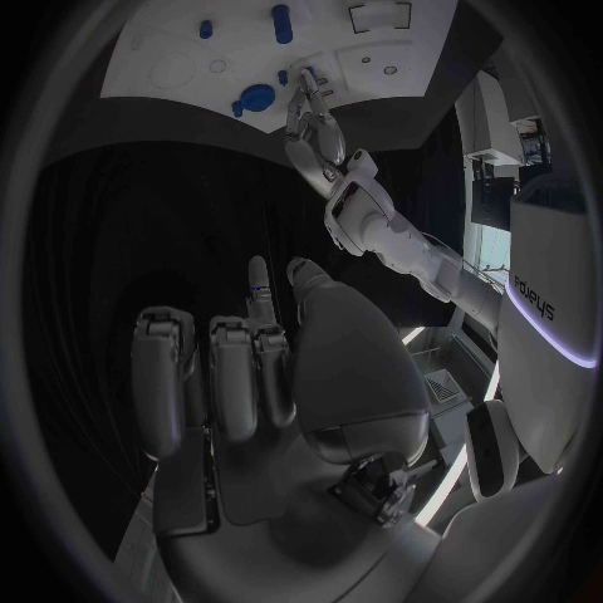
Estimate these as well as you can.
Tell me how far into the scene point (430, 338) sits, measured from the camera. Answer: About 98 in.
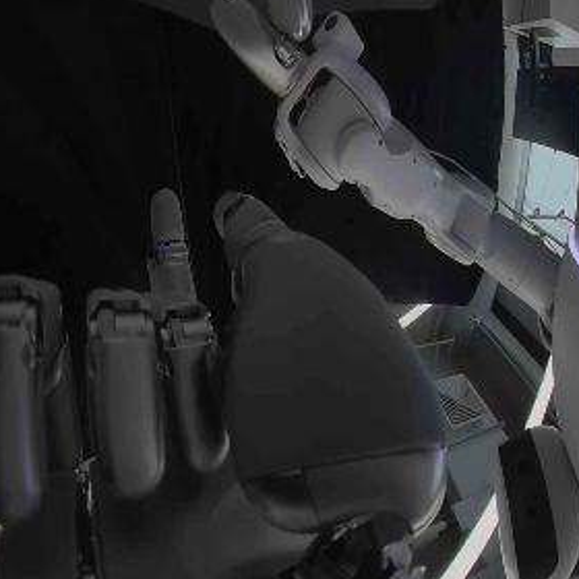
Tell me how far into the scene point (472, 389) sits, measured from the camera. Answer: About 108 in.
